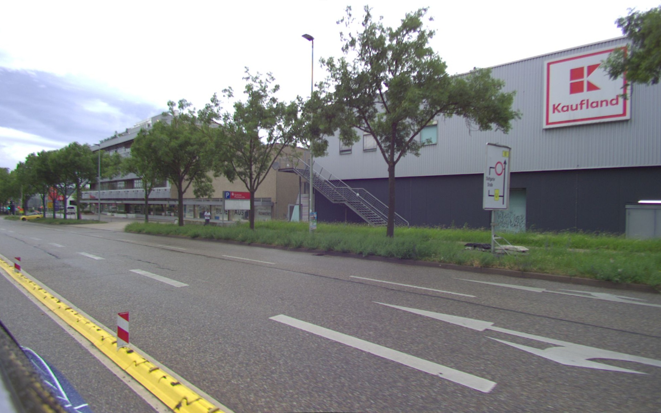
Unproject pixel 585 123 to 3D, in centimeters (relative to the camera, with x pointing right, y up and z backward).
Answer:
(1485, 457, -1962)

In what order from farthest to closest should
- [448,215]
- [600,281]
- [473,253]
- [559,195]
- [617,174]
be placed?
[448,215] → [559,195] → [617,174] → [473,253] → [600,281]

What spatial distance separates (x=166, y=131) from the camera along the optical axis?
24.6 m

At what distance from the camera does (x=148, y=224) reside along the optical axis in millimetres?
30636

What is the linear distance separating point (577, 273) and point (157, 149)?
24385 mm

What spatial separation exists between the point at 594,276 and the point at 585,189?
1512 cm

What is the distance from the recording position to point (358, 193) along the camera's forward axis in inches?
1160

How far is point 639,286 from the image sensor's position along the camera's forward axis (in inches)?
281

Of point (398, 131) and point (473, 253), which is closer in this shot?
point (473, 253)

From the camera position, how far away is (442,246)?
10730mm

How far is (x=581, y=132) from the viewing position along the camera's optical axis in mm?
19705

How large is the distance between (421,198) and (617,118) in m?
12.1

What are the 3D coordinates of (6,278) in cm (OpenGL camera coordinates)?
(-696, -154, -749)

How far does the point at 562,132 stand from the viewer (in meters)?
20.3

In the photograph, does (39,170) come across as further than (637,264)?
Yes

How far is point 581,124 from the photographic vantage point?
19733 millimetres

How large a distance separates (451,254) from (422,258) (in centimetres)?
88

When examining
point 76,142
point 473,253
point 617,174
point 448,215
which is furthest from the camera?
point 76,142

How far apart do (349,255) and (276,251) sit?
119 inches

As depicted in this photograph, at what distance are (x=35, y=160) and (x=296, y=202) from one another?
145ft

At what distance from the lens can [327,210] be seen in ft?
107

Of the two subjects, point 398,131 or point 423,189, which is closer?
point 398,131

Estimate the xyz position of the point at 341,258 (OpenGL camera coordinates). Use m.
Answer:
(0.52, -1.70, -11.19)
